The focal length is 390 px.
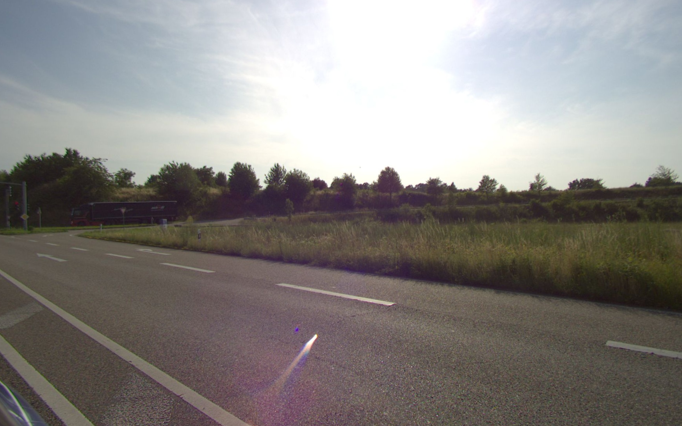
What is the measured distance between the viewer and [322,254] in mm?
13400

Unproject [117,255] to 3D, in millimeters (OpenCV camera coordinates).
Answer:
(-9512, 1776, 16248)

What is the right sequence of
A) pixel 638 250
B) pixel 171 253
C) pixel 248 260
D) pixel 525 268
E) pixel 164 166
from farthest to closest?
1. pixel 164 166
2. pixel 171 253
3. pixel 248 260
4. pixel 638 250
5. pixel 525 268

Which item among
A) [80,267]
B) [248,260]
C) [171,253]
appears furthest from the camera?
[171,253]

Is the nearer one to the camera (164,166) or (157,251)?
(157,251)

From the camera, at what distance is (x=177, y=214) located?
7074 centimetres

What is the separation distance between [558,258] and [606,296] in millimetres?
1253

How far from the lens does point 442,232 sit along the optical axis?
12.8m

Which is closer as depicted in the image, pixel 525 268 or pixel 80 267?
pixel 525 268

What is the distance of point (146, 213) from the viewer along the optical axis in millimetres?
67438

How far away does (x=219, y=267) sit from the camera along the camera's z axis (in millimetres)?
12131

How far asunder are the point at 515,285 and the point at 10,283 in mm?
11450

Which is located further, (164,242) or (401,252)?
(164,242)

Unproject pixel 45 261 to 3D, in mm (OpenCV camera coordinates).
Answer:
(-10968, 1741, 14050)

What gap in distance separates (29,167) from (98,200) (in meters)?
21.2

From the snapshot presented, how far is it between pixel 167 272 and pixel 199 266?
168 centimetres

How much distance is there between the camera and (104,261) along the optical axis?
45.4 feet

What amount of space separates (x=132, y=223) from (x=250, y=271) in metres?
64.0

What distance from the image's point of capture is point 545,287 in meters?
8.09

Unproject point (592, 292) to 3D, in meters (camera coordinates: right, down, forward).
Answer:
(4.70, 1.46, 7.48)

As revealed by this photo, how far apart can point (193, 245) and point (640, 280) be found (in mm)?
17960

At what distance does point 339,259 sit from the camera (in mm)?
12219

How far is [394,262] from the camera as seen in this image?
10.8m
